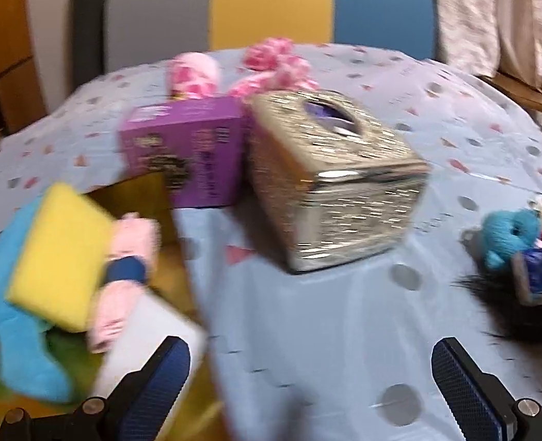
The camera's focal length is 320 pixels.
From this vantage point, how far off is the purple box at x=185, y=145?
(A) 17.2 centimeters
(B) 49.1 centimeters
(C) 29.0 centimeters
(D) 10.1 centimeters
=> (C)
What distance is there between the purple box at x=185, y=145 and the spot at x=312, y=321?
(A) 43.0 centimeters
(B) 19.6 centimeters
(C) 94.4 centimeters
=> (B)
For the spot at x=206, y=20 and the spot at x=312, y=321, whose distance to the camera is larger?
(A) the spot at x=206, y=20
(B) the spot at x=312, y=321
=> (A)
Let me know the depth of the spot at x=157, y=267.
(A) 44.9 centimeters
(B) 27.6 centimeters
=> (B)
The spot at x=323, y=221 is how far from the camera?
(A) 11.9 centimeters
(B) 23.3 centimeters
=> (B)
